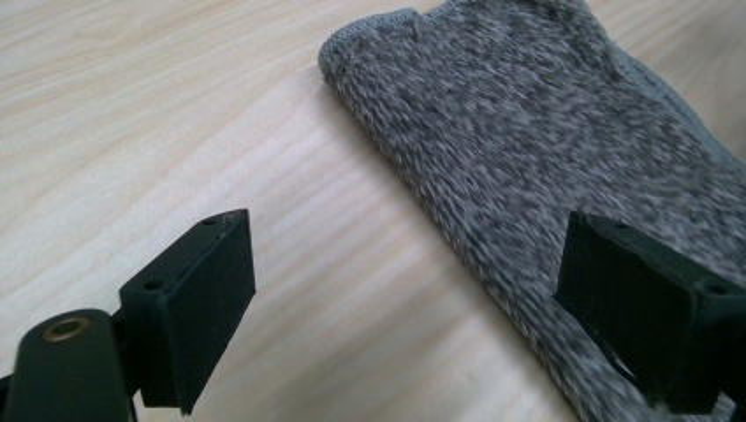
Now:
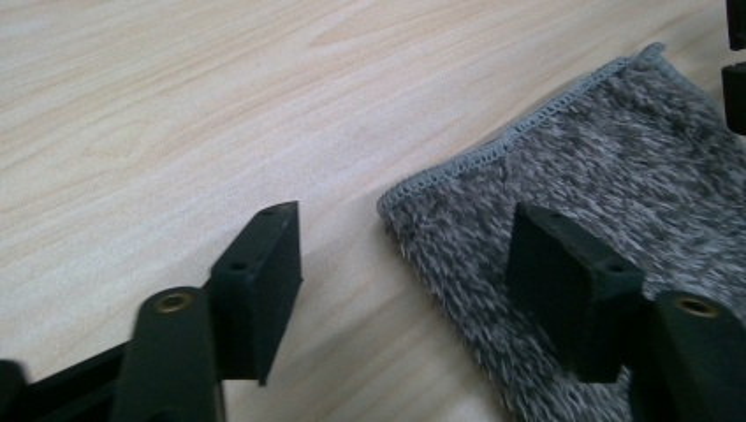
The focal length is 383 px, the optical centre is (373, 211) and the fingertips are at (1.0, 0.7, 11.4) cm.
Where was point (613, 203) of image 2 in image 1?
[504, 67]
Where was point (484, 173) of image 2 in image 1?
[398, 30]
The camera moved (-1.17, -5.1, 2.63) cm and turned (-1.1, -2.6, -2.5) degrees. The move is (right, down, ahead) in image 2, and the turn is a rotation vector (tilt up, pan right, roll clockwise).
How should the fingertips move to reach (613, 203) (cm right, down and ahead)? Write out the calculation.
In image 1: (504, 67)
Lens distortion: small
Without the rotation = (504, 67) rotated by (1.1, 2.6, 2.5) degrees = (531, 62)
Shift in y = 62 - 203 = -141 px
Pixels from centre = 62 - 211 = -149 px
Depth = (focal length * move down - pixels from centre * move ahead) / shift = (383 * (-5.1) - (-149) * 2.63) / (-141) = (-1953.3 - (-391.87)) / (-141) = -1561.43 / (-141) = 11.1 cm
Right of the camera = (x - centre x) * depth / focal length = (613 - 373) * 11.1 / 383 = 7.0 cm
Down from the camera = (y - centre y) * depth / focal length = (203 - 211) * 11.1 / 383 = -0.2 cm
From the fingertips = (right, down, depth) - fingertips = (7.0, -0.2, 11.1) - (1.0, 0.7, 11.4) = (6.0, -0.9, -0.3) cm
Would closing now pinch that exact spot? no
